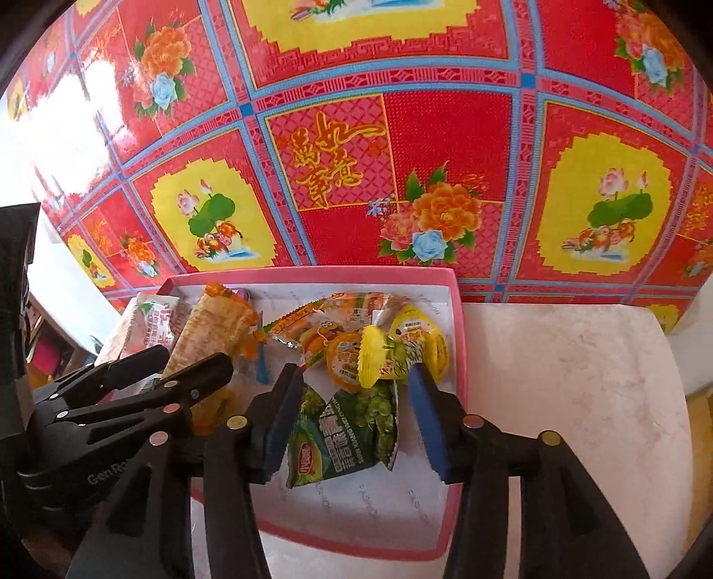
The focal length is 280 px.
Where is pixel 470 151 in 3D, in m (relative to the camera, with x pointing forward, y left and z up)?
(0.120, -0.059, 0.077)

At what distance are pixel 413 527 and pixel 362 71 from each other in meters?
0.23

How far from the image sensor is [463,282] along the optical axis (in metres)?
0.19

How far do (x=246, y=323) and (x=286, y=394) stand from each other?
93 mm

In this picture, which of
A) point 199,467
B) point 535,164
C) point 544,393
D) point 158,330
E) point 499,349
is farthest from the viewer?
point 158,330

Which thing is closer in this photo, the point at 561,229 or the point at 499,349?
the point at 561,229

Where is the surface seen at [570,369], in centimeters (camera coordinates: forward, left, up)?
(13.8, -14.3, -4.7)

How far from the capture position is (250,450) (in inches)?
2.62

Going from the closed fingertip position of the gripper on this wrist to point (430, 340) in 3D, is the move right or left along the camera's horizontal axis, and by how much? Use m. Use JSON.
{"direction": "right", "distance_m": 0.042}

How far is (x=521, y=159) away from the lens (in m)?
0.11

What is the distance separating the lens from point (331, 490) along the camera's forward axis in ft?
0.41

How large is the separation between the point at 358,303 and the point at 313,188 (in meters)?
0.08

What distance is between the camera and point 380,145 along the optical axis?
12.8 centimetres

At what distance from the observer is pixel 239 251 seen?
208mm

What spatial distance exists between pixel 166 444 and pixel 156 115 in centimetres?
19.4

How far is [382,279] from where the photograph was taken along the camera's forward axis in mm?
197

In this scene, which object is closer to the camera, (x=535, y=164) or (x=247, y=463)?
(x=247, y=463)

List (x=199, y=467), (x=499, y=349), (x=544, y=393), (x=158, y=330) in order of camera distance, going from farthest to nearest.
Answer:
(x=158, y=330)
(x=499, y=349)
(x=544, y=393)
(x=199, y=467)

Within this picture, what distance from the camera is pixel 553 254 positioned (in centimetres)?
15.2

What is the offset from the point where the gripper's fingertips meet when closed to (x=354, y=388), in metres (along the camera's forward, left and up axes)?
(0.008, 0.002, -0.010)

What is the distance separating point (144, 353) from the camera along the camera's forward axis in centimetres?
14.7

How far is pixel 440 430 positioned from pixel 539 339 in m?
0.14

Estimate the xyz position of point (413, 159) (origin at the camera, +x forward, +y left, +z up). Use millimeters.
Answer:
(132, -30, 75)

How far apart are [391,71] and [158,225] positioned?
0.737 ft

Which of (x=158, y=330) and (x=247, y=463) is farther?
(x=158, y=330)

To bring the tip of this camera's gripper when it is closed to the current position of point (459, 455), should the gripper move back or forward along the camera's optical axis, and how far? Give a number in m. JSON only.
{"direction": "back", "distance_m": 0.065}

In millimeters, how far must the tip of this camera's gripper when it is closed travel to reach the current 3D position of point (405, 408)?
44
